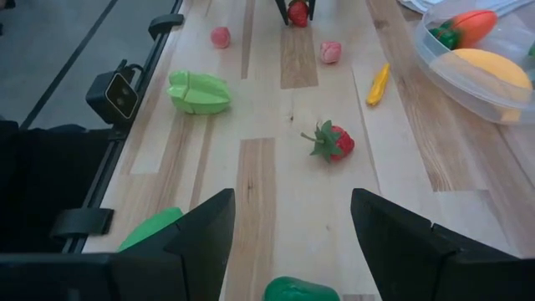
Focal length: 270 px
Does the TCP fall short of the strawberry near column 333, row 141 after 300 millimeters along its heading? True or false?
false
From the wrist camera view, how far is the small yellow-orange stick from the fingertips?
It measures 255 millimeters.
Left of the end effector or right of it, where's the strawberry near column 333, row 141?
The answer is right.
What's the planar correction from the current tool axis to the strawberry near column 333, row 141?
It's 48 millimeters right and 20 millimeters down in the gripper's frame.
